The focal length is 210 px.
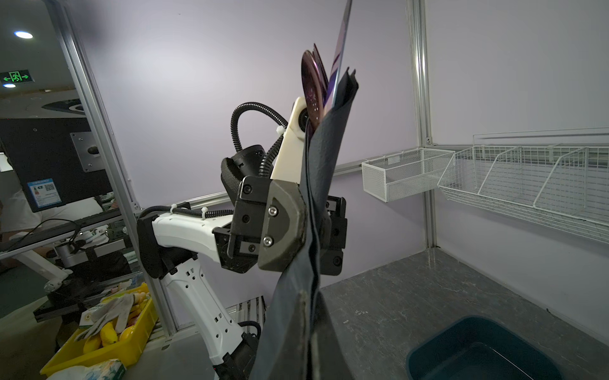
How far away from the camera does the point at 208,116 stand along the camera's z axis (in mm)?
655

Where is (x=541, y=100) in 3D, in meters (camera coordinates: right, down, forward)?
(0.545, -0.180, 0.497)

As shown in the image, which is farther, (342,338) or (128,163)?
(128,163)

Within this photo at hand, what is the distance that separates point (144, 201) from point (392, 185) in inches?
29.77

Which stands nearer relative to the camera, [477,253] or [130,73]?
[130,73]

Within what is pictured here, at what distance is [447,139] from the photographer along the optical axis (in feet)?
2.480

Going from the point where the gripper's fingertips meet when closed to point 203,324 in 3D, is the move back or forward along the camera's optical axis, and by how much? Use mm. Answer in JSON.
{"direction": "forward", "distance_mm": 317}

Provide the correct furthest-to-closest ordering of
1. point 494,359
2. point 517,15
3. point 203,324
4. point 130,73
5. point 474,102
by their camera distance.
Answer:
point 474,102 → point 130,73 → point 517,15 → point 494,359 → point 203,324

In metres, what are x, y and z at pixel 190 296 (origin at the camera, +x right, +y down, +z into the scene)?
(-0.226, 0.204, 0.409)

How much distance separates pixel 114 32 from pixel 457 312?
1167 mm

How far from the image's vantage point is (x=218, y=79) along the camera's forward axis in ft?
2.120

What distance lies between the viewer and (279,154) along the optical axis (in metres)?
0.193

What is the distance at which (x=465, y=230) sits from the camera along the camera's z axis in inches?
30.03

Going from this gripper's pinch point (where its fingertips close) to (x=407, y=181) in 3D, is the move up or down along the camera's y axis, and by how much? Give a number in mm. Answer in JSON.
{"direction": "up", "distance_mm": 55}

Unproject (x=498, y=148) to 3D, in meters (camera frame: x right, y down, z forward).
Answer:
(0.531, -0.090, 0.595)

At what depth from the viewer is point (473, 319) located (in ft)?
1.615

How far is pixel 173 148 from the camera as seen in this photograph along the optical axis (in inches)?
25.39

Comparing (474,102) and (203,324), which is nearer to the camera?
(203,324)

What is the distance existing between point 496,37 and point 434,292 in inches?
27.39

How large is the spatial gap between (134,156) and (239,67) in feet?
1.303

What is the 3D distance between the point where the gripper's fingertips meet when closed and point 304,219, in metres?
0.038

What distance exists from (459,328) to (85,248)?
1.053 m

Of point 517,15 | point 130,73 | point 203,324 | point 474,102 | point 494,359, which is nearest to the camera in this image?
point 203,324

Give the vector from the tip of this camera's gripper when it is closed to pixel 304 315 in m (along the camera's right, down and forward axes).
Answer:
(0.000, -0.011, -0.026)

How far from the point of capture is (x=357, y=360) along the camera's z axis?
516mm

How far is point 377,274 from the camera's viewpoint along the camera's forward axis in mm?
794

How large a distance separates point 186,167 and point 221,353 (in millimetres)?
482
